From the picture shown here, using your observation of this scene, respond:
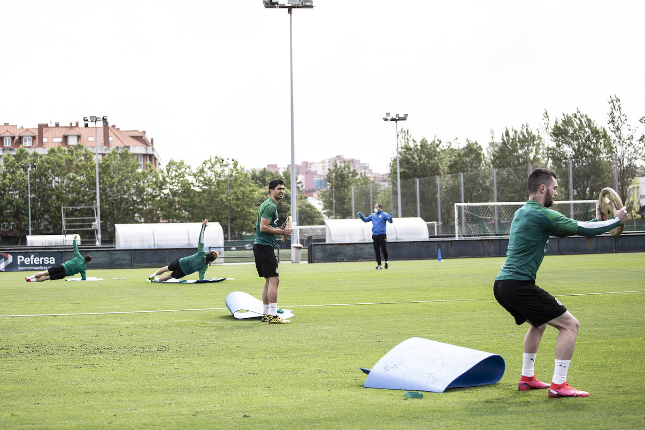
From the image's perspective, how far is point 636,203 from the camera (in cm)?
3734

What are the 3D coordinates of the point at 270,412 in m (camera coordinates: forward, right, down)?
(4.58, -0.37, 1.39)

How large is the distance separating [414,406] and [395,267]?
18278 mm

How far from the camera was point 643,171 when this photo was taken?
135 ft

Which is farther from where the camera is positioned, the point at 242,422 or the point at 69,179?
the point at 69,179

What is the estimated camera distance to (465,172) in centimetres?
7388

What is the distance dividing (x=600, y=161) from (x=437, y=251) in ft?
51.9

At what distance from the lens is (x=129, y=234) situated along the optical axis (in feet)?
124

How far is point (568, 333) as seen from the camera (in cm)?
500

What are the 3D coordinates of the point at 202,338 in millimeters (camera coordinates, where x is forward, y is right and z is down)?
(8203, -1504, 1545)

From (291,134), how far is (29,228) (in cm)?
4733

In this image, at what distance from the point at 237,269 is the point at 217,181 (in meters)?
49.7

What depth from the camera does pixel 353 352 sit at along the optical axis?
7.02 meters

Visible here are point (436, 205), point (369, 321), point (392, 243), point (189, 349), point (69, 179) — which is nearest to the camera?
point (189, 349)

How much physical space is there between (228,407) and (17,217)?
75685 mm

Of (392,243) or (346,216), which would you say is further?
(346,216)

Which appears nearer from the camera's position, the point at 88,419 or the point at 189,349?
the point at 88,419

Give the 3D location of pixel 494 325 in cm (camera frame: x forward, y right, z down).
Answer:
(867, 227, 147)

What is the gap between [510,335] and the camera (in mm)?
7801

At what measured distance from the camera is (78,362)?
6.68m

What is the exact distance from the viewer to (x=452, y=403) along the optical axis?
4766 mm

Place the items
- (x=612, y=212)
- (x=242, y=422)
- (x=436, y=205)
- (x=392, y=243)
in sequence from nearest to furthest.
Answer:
(x=242, y=422)
(x=612, y=212)
(x=392, y=243)
(x=436, y=205)

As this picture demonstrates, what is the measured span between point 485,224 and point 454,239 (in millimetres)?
10489
